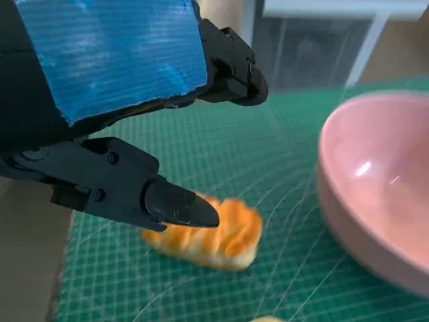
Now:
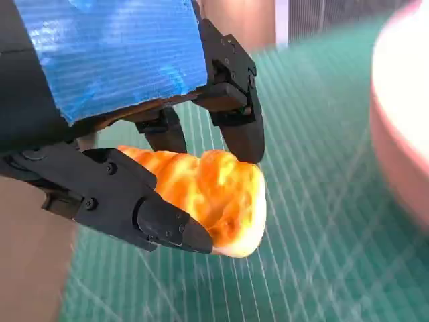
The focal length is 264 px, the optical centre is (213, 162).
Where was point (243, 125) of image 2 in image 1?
moved
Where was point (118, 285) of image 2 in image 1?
[111, 292]
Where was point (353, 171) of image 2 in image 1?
[302, 207]
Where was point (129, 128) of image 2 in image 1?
hidden
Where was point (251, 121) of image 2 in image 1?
moved
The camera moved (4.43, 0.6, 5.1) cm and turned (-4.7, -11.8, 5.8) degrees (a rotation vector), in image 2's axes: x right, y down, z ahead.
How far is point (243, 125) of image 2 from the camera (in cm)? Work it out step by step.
In image 1: it moved, so can't triangulate
Depth by eye: about 14.8 cm
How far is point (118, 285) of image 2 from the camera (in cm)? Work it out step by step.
In image 1: (111, 292)
Lens distortion: small
With the camera's turn undone = (111, 292) rotated by (4.7, 11.8, -5.8) degrees = (183, 267)
Parallax in x = 183 - 118 = 65 px
Pixels from centre = 183 - 213 = -30 px
Depth = (focal length * move right - pixels from centre * move ahead) / parallax = (264 * 4.43 - (-30) * 5.1) / 65 = (1169.52 - (-153)) / 65 = 1322.52 / 65 = 20.3 cm
